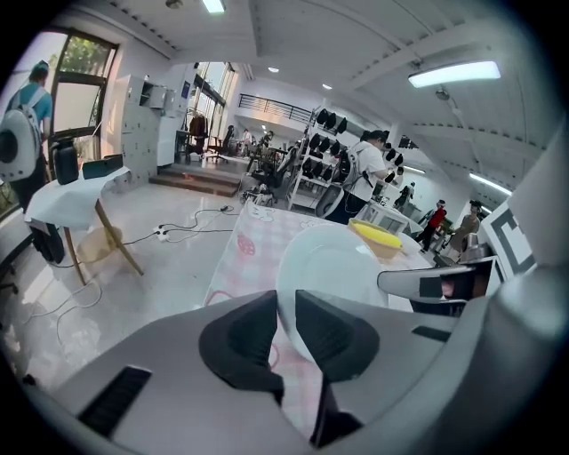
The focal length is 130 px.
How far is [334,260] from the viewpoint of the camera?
14.0cm

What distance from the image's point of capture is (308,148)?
204.2cm

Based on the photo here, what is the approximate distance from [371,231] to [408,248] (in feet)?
0.658

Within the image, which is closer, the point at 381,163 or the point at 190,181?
the point at 381,163

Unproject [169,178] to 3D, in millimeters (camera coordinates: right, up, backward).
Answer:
(-2276, 950, -2114)

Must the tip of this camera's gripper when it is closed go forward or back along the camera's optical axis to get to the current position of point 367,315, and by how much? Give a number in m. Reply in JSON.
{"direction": "back", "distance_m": 0.050}

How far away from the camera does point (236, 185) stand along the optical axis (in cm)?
253.4

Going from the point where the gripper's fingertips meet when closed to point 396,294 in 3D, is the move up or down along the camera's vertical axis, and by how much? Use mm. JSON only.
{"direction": "down", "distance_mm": 23}

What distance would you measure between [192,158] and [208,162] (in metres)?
0.490

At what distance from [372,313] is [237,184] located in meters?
2.813

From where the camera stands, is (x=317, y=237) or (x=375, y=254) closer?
(x=317, y=237)

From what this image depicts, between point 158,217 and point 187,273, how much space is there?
3.195ft

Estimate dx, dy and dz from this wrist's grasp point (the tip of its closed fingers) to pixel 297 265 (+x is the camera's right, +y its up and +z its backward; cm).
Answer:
(0.4, 1.7, -1.0)

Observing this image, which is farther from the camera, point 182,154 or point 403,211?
point 403,211

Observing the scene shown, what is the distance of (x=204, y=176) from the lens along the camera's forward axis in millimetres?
2401

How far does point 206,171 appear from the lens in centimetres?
272.2

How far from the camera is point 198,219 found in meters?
1.496

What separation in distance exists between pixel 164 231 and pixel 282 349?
161.7 centimetres

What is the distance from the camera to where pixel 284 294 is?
0.353 feet

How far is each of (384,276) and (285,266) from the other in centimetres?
12.5

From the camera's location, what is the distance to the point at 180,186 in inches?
83.08

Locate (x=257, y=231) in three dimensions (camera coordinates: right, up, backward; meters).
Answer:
(-0.054, -0.011, -0.265)

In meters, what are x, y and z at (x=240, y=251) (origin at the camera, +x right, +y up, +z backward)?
(-0.066, -0.038, -0.195)

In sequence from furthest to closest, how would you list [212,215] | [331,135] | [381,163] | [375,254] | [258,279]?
[331,135] > [212,215] > [381,163] > [375,254] > [258,279]

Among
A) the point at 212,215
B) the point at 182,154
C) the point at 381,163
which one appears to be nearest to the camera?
the point at 381,163

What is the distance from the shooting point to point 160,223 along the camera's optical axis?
121.4 cm

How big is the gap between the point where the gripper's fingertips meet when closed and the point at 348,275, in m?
0.073
